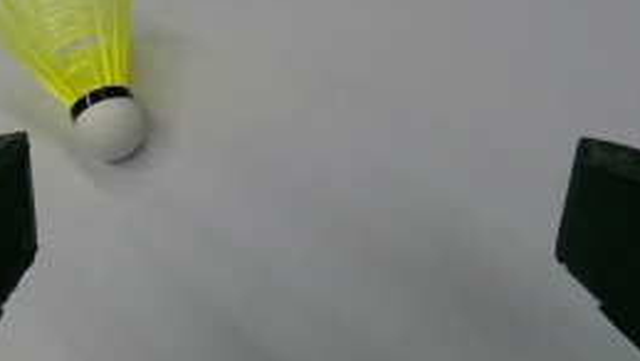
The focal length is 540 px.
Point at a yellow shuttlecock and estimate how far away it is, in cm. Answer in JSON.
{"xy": [63, 3], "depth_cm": 21.7}
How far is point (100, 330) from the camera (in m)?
0.170
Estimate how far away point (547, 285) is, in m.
0.160
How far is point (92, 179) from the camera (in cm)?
21.2
